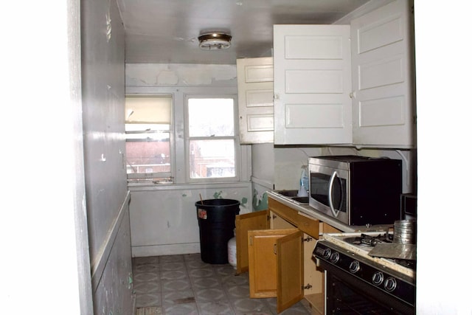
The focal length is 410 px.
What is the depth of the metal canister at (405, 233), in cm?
189.3
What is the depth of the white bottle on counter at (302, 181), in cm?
381.4
